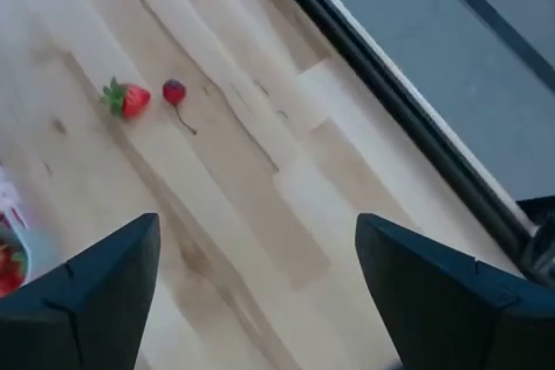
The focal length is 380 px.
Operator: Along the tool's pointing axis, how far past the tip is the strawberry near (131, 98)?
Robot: 245 mm
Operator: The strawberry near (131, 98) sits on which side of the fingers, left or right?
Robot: Left
